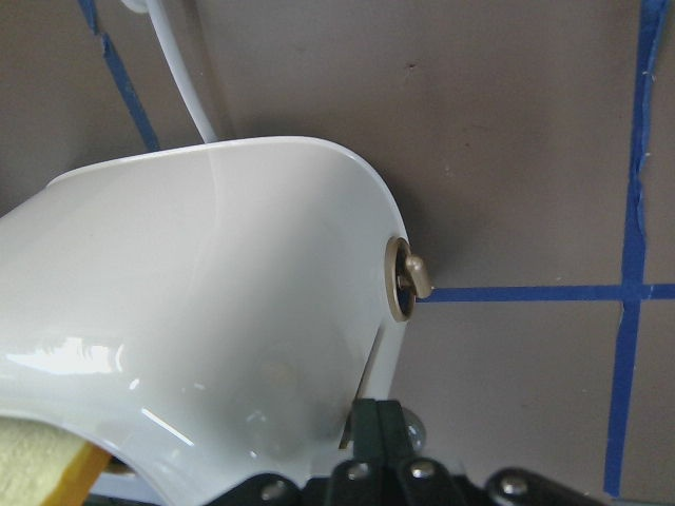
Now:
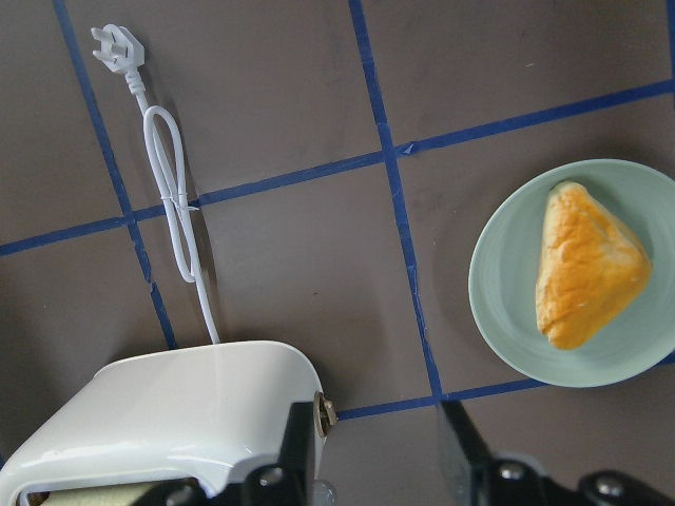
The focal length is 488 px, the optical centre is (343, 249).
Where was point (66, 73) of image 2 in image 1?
out of view
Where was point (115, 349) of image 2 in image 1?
[74, 155]
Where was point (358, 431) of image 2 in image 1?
[463, 322]
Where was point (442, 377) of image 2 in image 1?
[650, 257]
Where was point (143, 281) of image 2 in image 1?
[90, 34]
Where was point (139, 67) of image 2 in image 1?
out of view
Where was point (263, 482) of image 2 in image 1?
on the gripper
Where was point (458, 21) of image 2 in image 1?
out of view
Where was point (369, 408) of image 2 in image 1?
[490, 291]
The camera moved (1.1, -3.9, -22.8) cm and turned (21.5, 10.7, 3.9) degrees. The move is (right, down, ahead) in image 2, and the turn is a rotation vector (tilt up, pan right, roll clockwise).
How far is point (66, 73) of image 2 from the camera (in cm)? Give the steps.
Match in image 1: out of view, so can't triangulate
Depth by eye ≈ 42.3 cm
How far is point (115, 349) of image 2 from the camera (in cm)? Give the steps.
Match in image 1: (74, 155)
Lens distortion: small
Without the rotation = (74, 155) rotated by (-21.5, -10.7, -3.9) degrees = (-63, 365)
Disparity in x = -63 - 115 = -178 px
Pixels from centre = -63 - 343 = -406 px
Depth = (focal length · move right - pixels from centre · move ahead) / disparity = (488 · 1.1 - (-406) · (-22.8)) / (-178) = (536.8 - 9256.8) / (-178) = -8720 / (-178) = 49.0 cm
